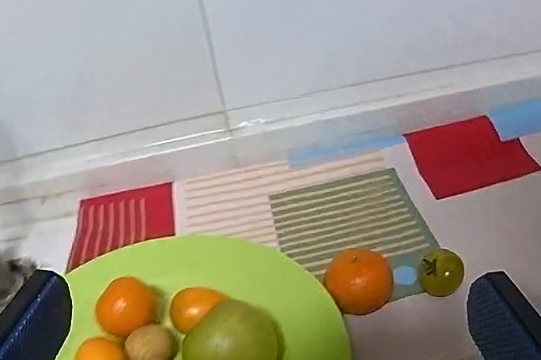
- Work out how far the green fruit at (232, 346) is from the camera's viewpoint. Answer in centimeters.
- Approximately 22.4 centimeters.
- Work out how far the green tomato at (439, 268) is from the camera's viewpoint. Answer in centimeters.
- Approximately 27.2 centimeters.
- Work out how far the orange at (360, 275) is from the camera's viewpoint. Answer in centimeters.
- Approximately 27.1 centimeters.
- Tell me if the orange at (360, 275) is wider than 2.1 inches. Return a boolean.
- False
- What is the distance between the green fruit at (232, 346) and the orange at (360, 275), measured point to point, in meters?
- 0.088 meters or so.
